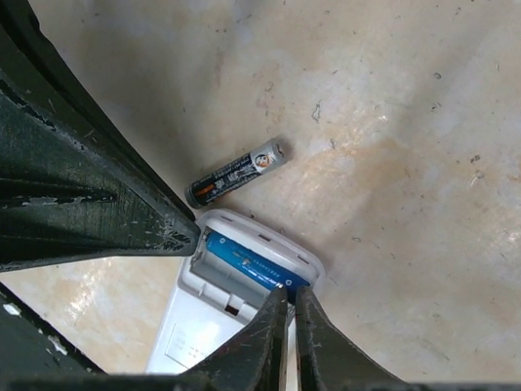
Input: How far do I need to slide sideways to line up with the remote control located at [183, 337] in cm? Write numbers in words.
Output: five centimetres to the left
